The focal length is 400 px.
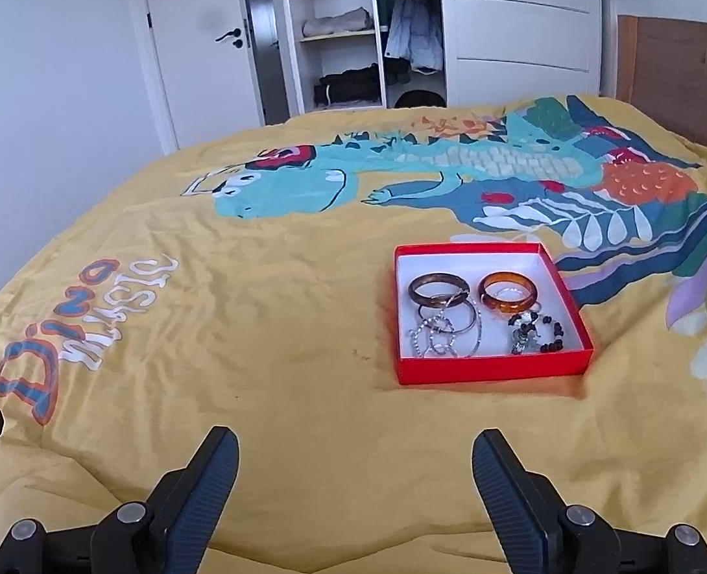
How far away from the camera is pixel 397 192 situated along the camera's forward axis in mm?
763

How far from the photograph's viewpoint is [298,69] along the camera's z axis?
1605mm

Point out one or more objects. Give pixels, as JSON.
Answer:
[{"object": "dark bangle", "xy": [438, 290]}, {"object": "beaded bracelet", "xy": [527, 331]}, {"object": "amber bangle", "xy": [509, 293]}]

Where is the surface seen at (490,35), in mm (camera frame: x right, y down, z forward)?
(581, -1108, 1416)

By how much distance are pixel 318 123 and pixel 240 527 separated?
1.29 meters

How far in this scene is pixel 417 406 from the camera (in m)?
0.35

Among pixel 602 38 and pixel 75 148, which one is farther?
pixel 75 148

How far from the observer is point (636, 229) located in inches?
21.93

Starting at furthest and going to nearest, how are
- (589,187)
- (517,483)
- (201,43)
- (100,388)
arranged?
(201,43)
(589,187)
(100,388)
(517,483)

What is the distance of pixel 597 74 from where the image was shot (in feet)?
4.65

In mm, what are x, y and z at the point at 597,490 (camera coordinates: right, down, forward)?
(203, 162, 254)

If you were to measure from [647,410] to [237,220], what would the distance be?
72.0 cm

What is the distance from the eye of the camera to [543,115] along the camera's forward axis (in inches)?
43.21

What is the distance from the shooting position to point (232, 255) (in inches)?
25.20

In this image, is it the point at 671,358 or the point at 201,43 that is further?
the point at 201,43

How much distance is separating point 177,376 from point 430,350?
289 millimetres

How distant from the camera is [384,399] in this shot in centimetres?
36.7

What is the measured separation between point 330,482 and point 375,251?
365 millimetres
